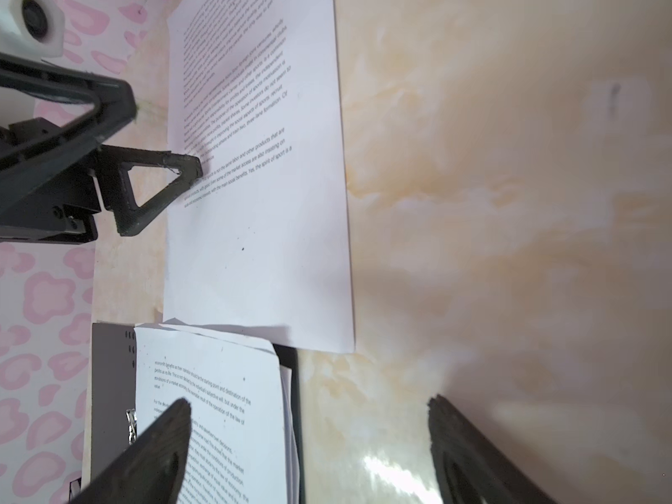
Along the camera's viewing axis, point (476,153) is 101 millimeters out.
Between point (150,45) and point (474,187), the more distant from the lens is point (150,45).
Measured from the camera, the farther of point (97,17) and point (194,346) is point (97,17).
